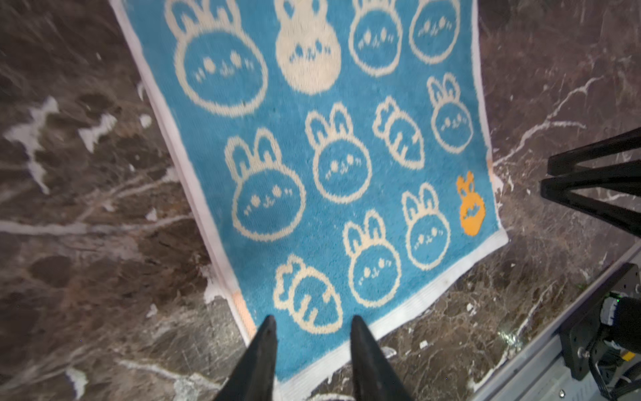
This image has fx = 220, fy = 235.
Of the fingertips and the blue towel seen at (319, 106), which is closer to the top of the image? The blue towel seen at (319, 106)
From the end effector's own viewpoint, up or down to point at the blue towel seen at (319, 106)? Up
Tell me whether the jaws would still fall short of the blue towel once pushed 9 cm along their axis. Yes
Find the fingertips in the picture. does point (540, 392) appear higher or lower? Lower
